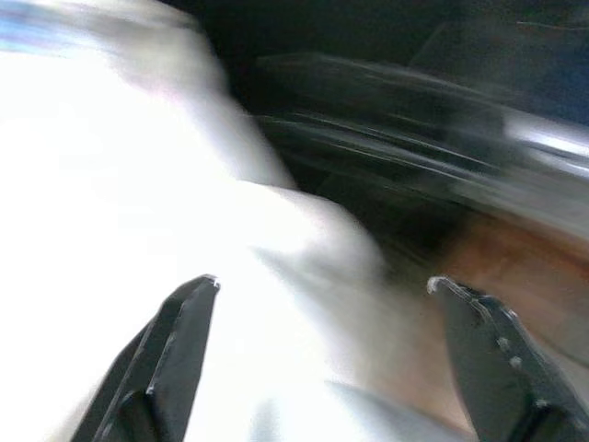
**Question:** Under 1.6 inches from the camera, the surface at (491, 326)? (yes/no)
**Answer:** No

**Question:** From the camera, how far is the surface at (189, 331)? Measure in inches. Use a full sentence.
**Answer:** From where the picture was taken, the surface at (189, 331) is about 3.4 inches away.

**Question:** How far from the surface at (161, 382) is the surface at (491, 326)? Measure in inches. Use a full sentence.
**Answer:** The vector from the surface at (491, 326) to the surface at (161, 382) has a length of 2.7 inches.

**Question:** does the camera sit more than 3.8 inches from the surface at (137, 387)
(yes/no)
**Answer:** No

